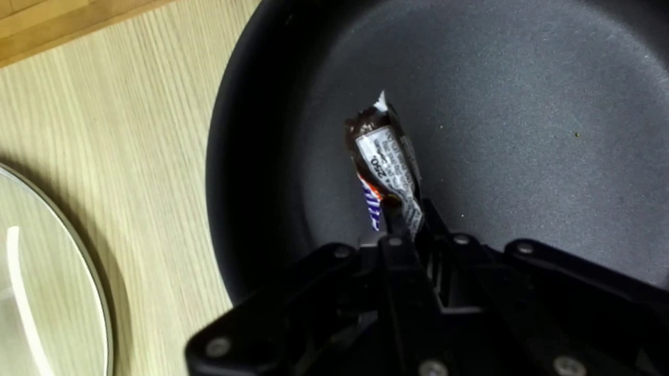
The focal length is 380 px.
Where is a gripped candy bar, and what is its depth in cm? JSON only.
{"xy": [379, 147], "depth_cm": 15.5}
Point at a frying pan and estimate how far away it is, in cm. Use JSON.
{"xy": [523, 81], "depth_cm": 21.3}
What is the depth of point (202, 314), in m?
0.261
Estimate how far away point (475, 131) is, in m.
0.219
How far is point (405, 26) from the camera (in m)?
0.223
